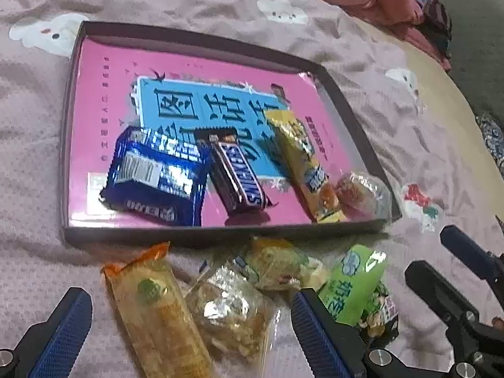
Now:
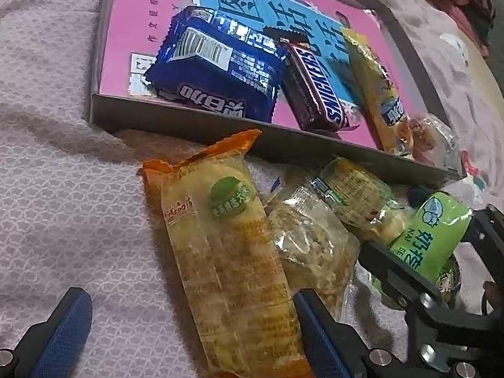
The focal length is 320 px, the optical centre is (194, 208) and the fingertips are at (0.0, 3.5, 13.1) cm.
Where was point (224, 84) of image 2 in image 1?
[157, 197]
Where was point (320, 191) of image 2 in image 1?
[239, 266]
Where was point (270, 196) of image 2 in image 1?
[199, 276]
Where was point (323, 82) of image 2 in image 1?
[245, 171]
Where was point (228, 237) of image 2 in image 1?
[152, 316]
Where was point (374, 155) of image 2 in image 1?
[289, 227]
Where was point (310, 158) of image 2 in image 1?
[234, 240]
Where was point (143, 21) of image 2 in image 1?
[96, 141]
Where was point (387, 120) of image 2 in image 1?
[310, 188]
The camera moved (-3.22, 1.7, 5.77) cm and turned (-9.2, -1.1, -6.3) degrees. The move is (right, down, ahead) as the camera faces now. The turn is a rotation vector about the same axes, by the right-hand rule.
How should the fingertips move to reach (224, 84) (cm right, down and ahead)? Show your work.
Same point in image 1: (157, 197)
Lens distortion: small
With the camera's turn undone = (157, 197) rotated by (9.2, 1.1, 6.3) degrees = (167, 141)
Shift in x = 167 − 224 = -57 px
Pixels from centre = 167 − 194 = -27 px
Depth = (focal length × move right − pixels from centre × move ahead) / shift = (320 × (-3.22) − (-27) × 5.77) / (-57) = (-1030.4 − (-155.79)) / (-57) = -874.61 / (-57) = 15.3 cm
Right of the camera ≈ 1.5 cm
Down from the camera ≈ -6.3 cm
Offset = (right, down, depth) − fingertips = (1.5, -6.3, 15.3) − (0.0, 3.5, 13.1) = (1.5, -9.8, 2.2) cm
Between the fingers? no
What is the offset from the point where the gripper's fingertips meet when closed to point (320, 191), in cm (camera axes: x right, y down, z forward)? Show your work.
Same point in image 1: (239, 266)
Lens distortion: too large to triangulate
Depth ≈ 15.0 cm
Right of the camera ≈ 6.2 cm
Down from the camera ≈ -0.8 cm
Offset = (right, down, depth) − fingertips = (6.2, -0.8, 15.0) − (0.0, 3.5, 13.1) = (6.2, -4.3, 1.9) cm
Between the fingers? no
